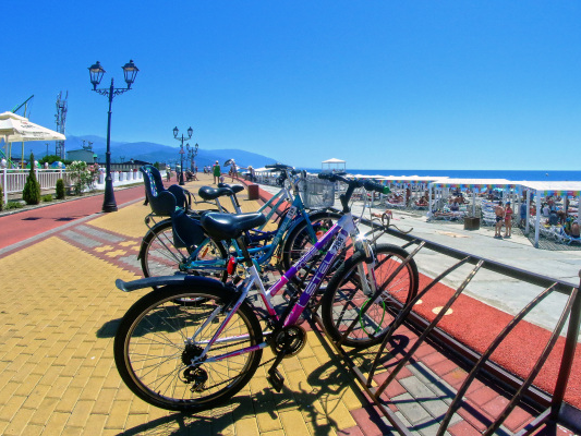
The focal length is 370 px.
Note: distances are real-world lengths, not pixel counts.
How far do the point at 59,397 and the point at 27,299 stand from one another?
236 centimetres

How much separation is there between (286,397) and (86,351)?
1.72m

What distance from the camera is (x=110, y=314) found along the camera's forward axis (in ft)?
12.4

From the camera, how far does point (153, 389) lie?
2.35 metres

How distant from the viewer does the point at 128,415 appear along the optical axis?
2.25 metres

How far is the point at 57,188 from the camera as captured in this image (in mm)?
15913

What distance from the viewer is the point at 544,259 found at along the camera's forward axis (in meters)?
10.3

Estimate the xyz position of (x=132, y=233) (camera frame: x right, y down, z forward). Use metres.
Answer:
(-3.50, 0.35, 8.43)

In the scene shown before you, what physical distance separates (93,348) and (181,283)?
154 centimetres

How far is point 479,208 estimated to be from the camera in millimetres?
23485

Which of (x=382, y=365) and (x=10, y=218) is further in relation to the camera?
(x=10, y=218)

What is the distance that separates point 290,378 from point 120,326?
3.87 ft

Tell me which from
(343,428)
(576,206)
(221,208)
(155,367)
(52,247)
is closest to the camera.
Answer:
(343,428)

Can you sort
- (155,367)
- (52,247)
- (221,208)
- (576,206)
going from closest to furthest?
(155,367) → (221,208) → (52,247) → (576,206)

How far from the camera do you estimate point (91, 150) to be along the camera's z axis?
76171 mm

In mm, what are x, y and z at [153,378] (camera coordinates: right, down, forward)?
(-878, 1031, 2429)

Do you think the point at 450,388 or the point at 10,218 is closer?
the point at 450,388

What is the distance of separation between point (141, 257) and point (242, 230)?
2.21m

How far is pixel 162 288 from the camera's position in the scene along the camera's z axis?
6.86 feet

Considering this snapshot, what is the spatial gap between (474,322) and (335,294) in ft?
3.96

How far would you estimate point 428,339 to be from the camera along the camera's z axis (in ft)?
9.90

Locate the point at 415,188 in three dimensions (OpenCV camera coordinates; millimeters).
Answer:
(14710, -3501, 43198)

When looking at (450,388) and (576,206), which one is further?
(576,206)
